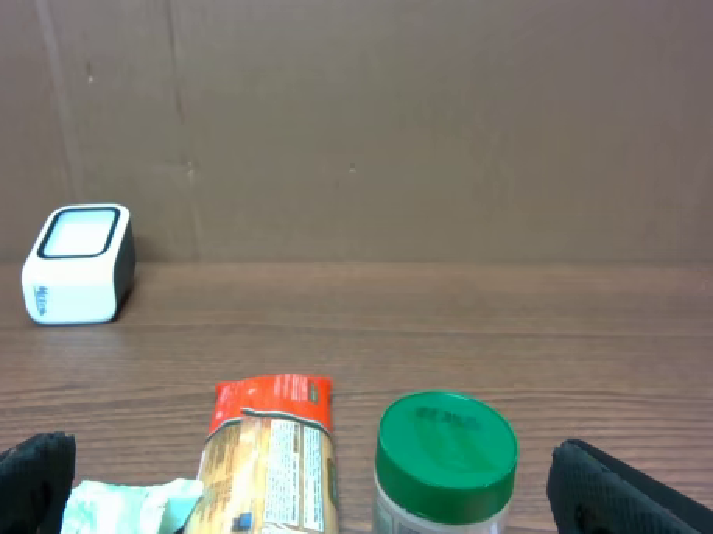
[request] Is the breadth of the green cap smaller than 10 centimetres? True or false?
[reply] True
